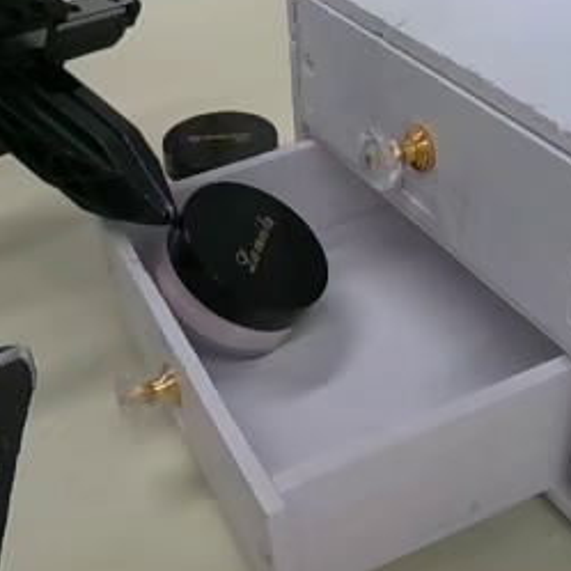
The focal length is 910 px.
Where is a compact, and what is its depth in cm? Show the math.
Position in the image: (241, 274)
Endpoints: (177, 219), (296, 319)
Span in the image = √((296 − 177)² + (319 − 219)²) = 155 px
Actual span ≈ 4.9 cm
Depth = focal length × actual span / span in the image = 910 × 4.9 / 155 = 28.8 cm
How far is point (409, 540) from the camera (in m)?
0.243
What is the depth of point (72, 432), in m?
0.301
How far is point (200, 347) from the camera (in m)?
0.299
